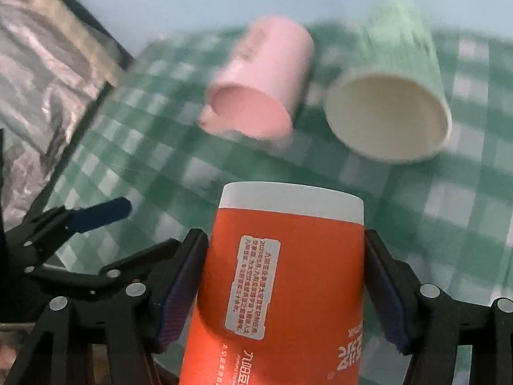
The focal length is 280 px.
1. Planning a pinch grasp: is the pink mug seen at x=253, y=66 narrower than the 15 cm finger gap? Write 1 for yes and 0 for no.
1
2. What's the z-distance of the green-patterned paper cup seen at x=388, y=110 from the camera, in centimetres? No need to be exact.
20 cm.
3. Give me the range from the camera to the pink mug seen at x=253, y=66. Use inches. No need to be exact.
8 in.
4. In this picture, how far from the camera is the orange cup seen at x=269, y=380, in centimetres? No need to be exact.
7 cm.
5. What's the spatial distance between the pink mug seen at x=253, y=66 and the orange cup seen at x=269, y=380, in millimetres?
193 mm.
